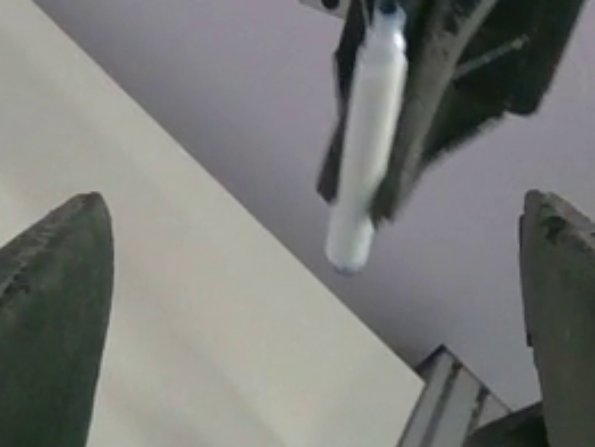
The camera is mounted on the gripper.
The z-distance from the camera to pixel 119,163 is 70 cm.
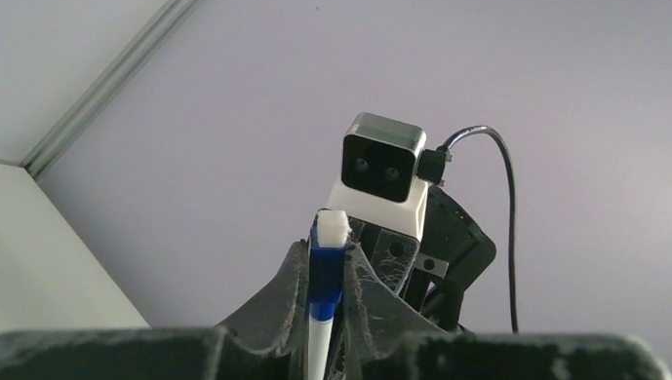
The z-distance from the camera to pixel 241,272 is 70 cm.
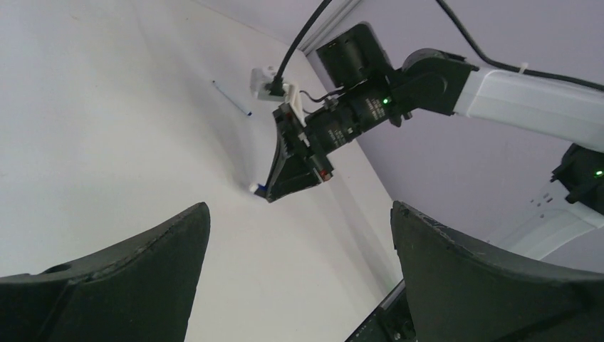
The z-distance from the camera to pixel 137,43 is 45 cm.
